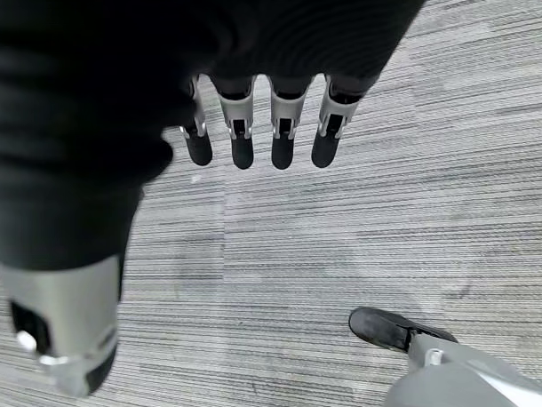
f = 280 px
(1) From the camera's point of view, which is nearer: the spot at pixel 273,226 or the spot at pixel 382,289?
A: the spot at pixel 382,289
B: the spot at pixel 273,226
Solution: A
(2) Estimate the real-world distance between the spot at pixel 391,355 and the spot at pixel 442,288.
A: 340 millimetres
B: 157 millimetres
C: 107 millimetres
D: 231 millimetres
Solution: B
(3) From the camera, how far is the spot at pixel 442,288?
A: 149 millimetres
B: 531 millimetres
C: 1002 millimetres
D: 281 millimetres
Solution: B
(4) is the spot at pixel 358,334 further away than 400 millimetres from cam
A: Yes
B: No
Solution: A
